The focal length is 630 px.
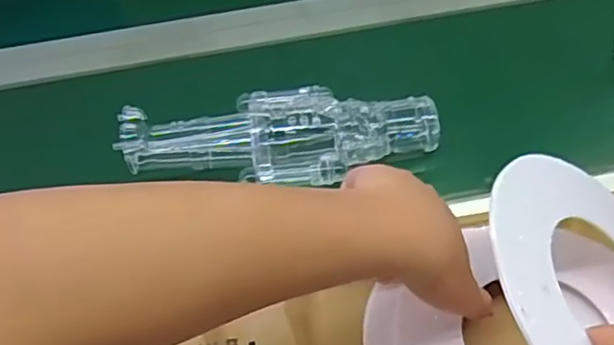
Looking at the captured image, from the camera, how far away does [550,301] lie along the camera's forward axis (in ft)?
1.160

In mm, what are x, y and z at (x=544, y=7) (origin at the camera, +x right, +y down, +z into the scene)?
(287, -200, 764)

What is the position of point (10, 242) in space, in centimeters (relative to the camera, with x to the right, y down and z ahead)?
(-10.0, 2.4, 21.1)

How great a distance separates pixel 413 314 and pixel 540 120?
0.478 metres

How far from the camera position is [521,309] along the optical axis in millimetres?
337

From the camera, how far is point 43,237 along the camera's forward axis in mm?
219

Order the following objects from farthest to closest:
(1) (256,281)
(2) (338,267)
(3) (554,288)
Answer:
(3) (554,288) > (2) (338,267) > (1) (256,281)

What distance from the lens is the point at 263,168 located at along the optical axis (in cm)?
56.7

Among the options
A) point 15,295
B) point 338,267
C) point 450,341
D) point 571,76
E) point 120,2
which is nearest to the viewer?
point 15,295

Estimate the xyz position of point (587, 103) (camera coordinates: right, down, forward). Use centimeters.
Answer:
(35.7, -8.8, 80.1)

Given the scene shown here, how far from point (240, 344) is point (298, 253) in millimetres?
227

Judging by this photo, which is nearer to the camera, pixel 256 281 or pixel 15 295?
pixel 15 295

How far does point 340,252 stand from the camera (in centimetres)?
29.9

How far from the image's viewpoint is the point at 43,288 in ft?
0.679

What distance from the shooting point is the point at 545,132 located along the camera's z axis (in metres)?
0.836

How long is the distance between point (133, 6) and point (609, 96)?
2.926 feet

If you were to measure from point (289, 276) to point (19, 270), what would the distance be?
4.42 inches

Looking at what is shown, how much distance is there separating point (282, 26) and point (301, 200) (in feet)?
1.841

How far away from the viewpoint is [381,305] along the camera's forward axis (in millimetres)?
462

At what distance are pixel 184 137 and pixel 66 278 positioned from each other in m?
0.393

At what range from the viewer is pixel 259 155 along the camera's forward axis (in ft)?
1.914

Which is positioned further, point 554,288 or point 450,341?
point 450,341
